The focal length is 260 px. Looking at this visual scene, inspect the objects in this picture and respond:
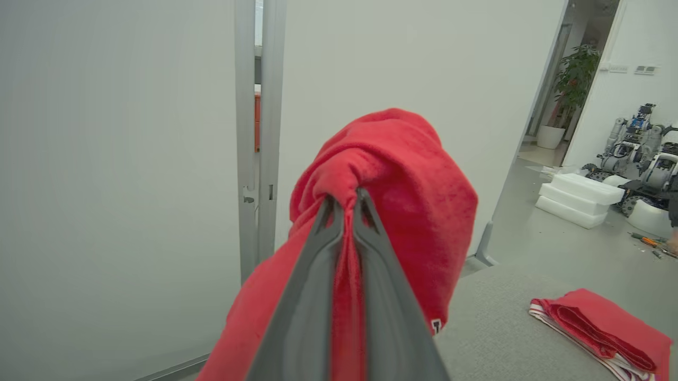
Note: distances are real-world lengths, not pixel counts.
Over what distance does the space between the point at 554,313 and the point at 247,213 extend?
1.967ft

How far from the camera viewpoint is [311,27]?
0.468 meters

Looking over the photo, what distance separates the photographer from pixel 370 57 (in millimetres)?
547

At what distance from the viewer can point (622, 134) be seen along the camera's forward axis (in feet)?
8.800

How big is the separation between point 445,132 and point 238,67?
1.890ft

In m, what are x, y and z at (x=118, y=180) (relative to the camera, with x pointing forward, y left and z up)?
(0.405, 0.353, 0.002)

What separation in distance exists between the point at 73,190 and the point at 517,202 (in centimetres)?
251.1

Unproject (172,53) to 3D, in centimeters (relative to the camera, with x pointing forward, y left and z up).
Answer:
(38.3, 25.0, 19.4)

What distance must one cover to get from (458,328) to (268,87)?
52.7 centimetres

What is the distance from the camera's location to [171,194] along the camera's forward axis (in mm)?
453

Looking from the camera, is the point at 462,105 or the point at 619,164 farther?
the point at 619,164

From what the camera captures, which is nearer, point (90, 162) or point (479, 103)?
point (90, 162)

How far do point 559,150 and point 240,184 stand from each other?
15.878ft

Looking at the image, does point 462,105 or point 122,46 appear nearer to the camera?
point 122,46

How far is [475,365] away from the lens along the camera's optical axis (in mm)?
354

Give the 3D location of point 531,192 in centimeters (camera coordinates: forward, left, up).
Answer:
(230.1, -174.5, -10.2)

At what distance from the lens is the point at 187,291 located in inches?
21.16

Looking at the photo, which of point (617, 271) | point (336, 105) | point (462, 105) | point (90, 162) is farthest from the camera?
point (617, 271)

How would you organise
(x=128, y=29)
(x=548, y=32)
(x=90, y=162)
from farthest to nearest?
(x=548, y=32), (x=90, y=162), (x=128, y=29)

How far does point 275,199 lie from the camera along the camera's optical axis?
1.838 feet

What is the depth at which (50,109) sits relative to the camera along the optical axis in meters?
0.333

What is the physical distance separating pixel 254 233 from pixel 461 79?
0.666 metres

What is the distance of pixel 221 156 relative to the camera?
47.2cm
